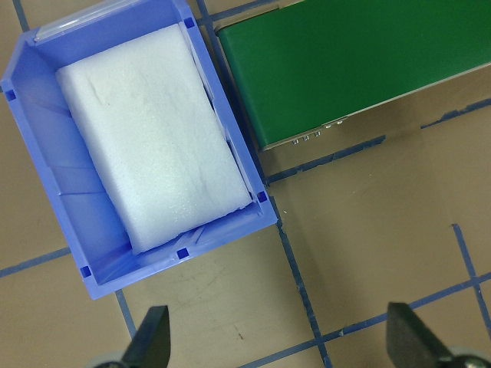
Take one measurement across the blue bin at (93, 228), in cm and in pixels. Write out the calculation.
Physical size ≈ 20.1 cm
Edge pixels: (39, 174), (225, 97)
Size in the image = sqrt((225 - 39)^2 + (174 - 97)^2) = 201 px
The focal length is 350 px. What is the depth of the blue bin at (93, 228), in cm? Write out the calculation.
Distance from the camera = focal length * physical size / size in the image = 350 * 20.1 / 201 = 35.0 cm
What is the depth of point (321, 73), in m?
0.424
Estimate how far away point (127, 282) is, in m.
0.346
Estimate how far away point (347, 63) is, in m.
0.426
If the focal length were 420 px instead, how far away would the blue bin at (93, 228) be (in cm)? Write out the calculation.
Distance from the camera = focal length * physical size / size in the image = 420 * 20.1 / 201 = 42.0 cm
